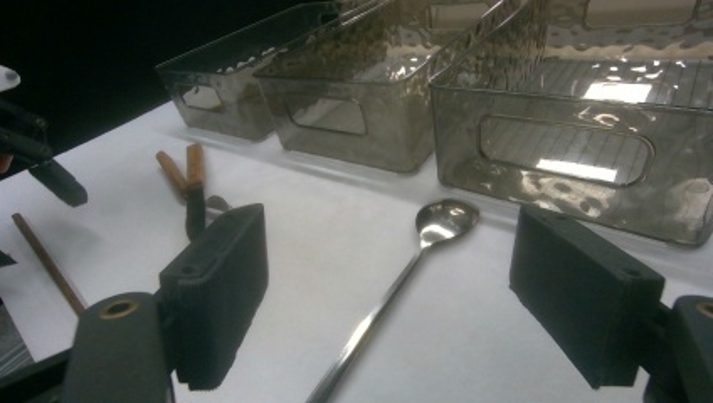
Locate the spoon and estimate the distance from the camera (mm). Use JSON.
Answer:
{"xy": [396, 281], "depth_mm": 209}

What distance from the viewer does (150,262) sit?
26.7 cm

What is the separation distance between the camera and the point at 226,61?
1.604 ft

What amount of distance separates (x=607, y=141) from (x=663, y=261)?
0.354 feet

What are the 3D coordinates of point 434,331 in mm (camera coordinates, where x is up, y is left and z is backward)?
(-65, -39, -181)

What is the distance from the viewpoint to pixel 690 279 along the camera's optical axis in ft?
0.576

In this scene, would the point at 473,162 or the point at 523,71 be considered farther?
the point at 523,71

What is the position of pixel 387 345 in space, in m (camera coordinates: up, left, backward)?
(-0.071, -0.016, -0.181)

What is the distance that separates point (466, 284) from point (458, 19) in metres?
0.372

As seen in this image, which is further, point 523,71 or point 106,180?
point 106,180

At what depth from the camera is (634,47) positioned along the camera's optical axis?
35.9 cm

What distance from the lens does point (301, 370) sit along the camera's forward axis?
7.05 inches

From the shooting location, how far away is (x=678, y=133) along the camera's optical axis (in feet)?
0.530

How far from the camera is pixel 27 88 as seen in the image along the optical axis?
468 millimetres

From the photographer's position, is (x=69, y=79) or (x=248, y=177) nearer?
(x=248, y=177)

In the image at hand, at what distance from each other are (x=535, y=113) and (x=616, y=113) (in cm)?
3.6

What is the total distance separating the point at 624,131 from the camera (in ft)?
0.568

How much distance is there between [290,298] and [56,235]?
249 mm
